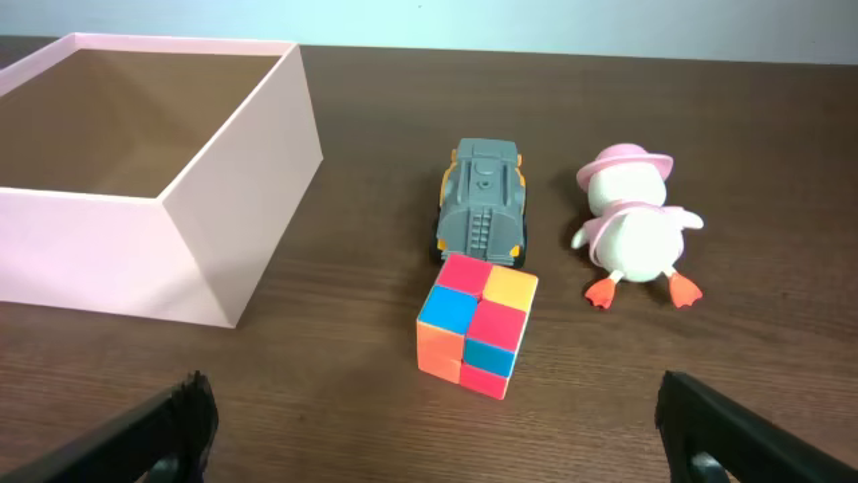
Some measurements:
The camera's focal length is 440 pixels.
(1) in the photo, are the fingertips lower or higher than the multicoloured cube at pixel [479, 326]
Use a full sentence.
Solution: In the photo, the fingertips appear lower than the multicoloured cube at pixel [479, 326].
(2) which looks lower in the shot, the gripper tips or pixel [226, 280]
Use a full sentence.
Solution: In the shot, the gripper tips appear lower than pixel [226, 280].
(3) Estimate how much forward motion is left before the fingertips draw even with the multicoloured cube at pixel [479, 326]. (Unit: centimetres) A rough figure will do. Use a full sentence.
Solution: Looking down the gripper's axis, the fingertips are behind the multicoloured cube at pixel [479, 326] by 10 centimetres.
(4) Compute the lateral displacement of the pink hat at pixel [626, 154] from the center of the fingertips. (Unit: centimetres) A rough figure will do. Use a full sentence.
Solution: The side offset from the fingertips to the pink hat at pixel [626, 154] works out to 14 centimetres to the right.
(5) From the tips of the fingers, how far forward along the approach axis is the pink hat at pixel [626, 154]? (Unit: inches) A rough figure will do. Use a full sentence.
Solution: Measured along the approach axis, the fingertips are short of the pink hat at pixel [626, 154] by 9 inches.
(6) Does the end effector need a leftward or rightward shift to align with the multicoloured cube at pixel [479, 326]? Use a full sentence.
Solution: Measured against the claw, the multicoloured cube at pixel [479, 326] lies right.
